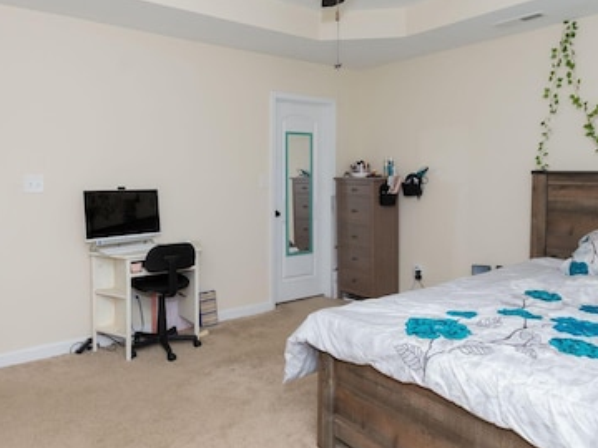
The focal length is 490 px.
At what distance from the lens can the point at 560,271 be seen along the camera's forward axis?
3.24 m

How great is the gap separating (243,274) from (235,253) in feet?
0.74

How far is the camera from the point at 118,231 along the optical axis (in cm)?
372

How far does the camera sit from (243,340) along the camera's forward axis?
3952 mm

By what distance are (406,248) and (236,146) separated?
1.94m

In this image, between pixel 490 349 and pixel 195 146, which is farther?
pixel 195 146

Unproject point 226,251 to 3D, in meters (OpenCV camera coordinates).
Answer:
(-0.66, 0.24, 4.47)

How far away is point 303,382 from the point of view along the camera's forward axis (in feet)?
10.4

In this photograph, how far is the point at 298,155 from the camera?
5020 millimetres

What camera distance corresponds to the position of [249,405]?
2886mm

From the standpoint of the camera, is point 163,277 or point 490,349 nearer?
point 490,349

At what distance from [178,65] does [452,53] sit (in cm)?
242

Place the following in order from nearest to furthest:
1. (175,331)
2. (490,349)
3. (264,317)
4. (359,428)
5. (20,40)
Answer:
(490,349) < (359,428) < (20,40) < (175,331) < (264,317)

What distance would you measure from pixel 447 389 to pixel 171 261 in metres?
2.21

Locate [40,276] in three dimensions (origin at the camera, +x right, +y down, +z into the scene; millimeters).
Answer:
(-1851, 366, 3499)

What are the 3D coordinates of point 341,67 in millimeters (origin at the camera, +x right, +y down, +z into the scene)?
(433, -1647, 5075)

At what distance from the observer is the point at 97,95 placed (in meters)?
3.61

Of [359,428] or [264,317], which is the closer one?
[359,428]

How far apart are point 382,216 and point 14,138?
3.21 m

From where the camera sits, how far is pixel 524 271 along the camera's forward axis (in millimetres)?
3280

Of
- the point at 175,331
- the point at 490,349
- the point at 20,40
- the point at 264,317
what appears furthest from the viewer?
the point at 264,317

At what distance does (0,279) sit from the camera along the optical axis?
3341 millimetres

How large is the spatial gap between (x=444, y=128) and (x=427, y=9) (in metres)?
1.13
